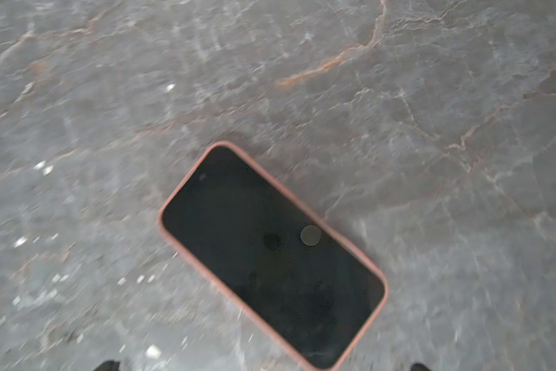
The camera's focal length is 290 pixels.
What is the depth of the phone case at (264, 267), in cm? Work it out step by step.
Actual span ≈ 7.5 cm
Opposite edges: (235, 302), (313, 211)
Apparent span = √((313 - 235)² + (302 - 211)²) = 120 px
Depth = focal length · actual span / apparent span = 290 · 7.5 / 120 = 18.1 cm
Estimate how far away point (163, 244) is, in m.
0.201
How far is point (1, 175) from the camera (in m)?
0.211
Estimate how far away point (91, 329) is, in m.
0.196
